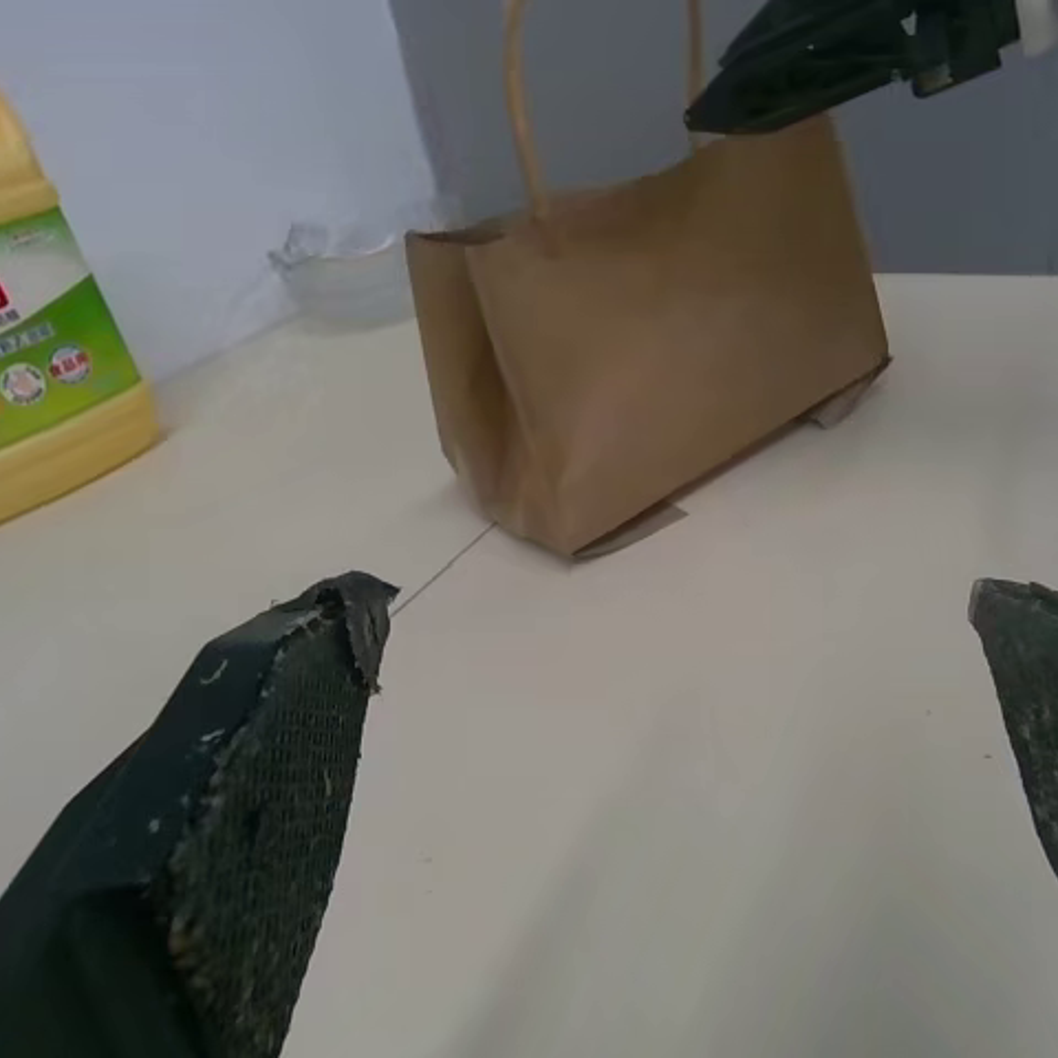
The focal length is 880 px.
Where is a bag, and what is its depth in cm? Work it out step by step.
Position in the image: (624, 336)
Edge pixels: (551, 547), (707, 146)
Apparent span = sqrt((707 - 551)^2 + (547 - 146)^2) = 430 px
True span: about 17.8 cm
Distance from the camera = focal length * true span / apparent span = 880 * 17.8 / 430 = 36.4 cm
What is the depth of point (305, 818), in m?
0.077
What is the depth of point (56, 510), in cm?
50.2
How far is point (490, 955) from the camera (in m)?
0.217
